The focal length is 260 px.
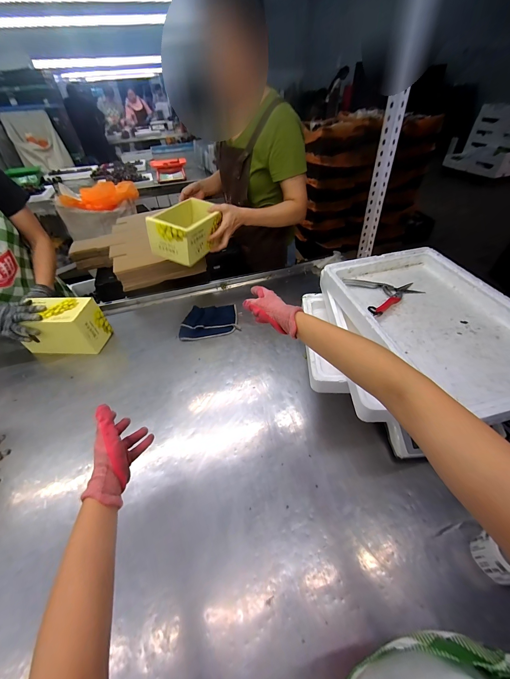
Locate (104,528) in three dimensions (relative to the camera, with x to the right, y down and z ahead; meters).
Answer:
(-0.178, 0.224, 0.311)

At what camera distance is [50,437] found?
63.6 cm

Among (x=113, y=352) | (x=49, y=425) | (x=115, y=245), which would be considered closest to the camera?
(x=49, y=425)

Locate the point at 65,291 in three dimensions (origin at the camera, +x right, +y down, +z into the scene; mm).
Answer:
(-779, -198, 1078)

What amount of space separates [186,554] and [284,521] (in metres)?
0.183

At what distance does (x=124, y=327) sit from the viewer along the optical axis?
2.979 feet

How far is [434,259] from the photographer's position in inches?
26.07

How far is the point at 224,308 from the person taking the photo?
904mm

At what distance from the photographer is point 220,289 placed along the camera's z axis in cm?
103.1

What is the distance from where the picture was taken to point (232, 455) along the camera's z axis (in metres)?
0.573

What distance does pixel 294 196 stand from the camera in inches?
37.20

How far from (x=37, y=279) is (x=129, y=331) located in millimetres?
342

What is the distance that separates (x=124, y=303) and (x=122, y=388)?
41.7 centimetres

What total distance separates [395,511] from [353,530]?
88 mm

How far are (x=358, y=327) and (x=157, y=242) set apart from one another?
61.7 centimetres

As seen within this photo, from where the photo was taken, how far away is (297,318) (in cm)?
40.9

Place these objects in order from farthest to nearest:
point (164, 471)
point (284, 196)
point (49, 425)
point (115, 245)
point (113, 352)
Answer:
point (115, 245) → point (284, 196) → point (113, 352) → point (49, 425) → point (164, 471)

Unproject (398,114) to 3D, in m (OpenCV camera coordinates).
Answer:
(0.372, -0.582, 0.679)

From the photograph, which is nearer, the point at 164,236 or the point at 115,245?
the point at 164,236

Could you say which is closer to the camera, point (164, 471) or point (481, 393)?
point (481, 393)

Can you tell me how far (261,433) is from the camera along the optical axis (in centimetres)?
60.3

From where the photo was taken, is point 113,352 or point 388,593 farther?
point 113,352

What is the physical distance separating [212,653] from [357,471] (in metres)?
0.367
